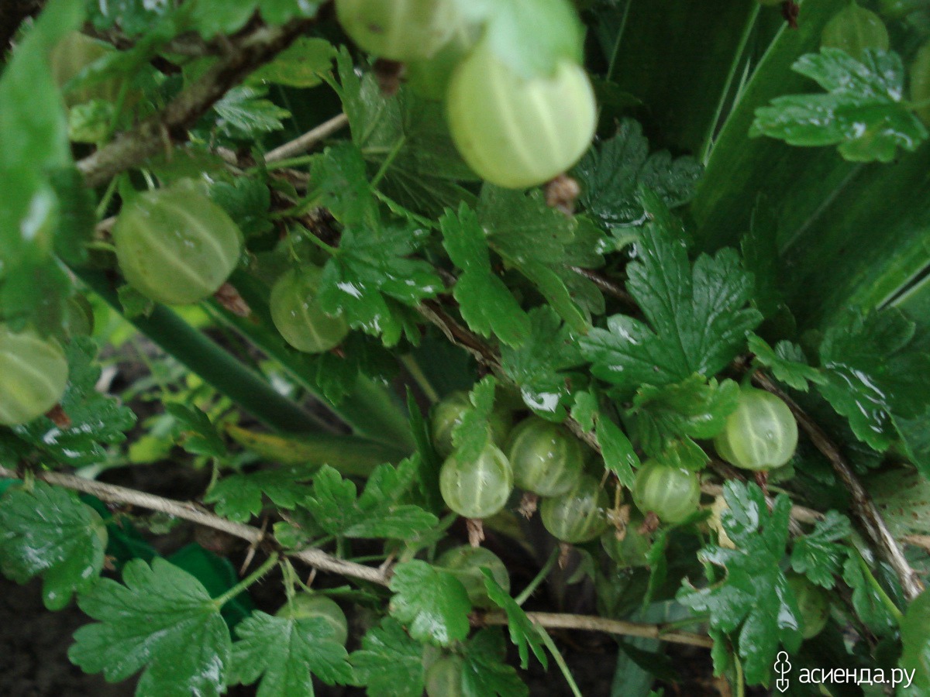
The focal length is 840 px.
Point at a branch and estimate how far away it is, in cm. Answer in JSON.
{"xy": [191, 101], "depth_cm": 11.3}
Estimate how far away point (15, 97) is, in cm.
9.0
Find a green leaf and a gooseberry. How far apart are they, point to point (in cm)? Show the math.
Green leaf: at (750, 581), depth ≈ 17.2 cm
Gooseberry: at (519, 118), depth ≈ 10.0 cm
Offset in the image plane ≈ 9.2 cm
Depth offset = 17.2 - 10.0 = 7.2 cm
Distance = sqrt(offset in the image plane^2 + depth offset^2) = sqrt(9.2^2 + 7.2^2) = 11.7 cm
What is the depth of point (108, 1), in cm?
11.4
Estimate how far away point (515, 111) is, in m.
0.100
